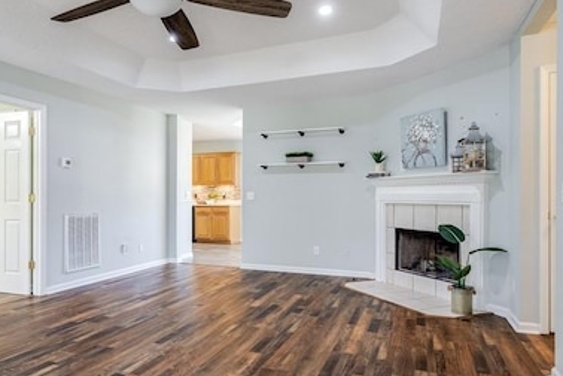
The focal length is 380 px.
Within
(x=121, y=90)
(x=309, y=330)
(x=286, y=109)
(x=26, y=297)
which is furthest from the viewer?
(x=286, y=109)

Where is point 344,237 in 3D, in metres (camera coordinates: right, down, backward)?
(0.84, 0.70, -5.46)

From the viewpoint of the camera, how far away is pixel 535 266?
3346mm

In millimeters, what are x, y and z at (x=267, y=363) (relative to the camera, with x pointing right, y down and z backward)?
(-111, 1186, -2586)

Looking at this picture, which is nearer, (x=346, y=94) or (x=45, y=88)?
(x=45, y=88)

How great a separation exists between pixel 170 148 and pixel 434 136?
4142 mm

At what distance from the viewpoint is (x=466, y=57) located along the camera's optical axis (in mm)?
4051

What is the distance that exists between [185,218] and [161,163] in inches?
43.6

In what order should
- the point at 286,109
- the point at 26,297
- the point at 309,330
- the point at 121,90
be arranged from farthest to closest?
the point at 286,109 > the point at 121,90 > the point at 26,297 > the point at 309,330

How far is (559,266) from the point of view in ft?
7.71

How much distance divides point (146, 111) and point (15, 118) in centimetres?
201

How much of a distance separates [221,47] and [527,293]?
3.80 metres

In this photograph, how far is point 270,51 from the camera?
14.9ft

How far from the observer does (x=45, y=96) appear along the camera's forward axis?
4200 mm

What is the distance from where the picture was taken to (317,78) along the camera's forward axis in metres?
4.58

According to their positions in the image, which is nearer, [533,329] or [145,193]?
[533,329]

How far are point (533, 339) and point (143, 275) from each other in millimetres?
4500

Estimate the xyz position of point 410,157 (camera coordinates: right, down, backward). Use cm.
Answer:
(148, -35, -470)

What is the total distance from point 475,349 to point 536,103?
1993 mm

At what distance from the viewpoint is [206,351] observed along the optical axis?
8.99ft

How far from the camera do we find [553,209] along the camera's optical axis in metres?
3.33

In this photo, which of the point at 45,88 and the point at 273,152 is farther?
the point at 273,152

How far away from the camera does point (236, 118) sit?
677 centimetres
